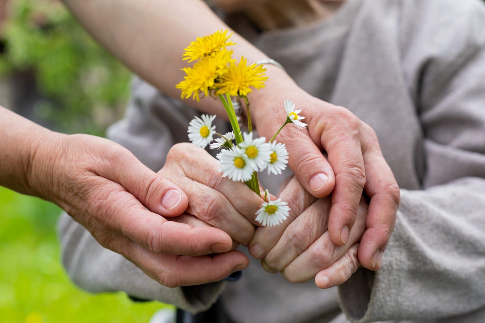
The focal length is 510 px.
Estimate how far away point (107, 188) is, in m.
0.422
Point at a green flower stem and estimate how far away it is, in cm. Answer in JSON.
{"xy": [239, 138], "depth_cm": 39.1}
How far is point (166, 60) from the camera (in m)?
0.549
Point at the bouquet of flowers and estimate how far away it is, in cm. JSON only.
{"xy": [238, 87], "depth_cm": 35.6}
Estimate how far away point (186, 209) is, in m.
0.420
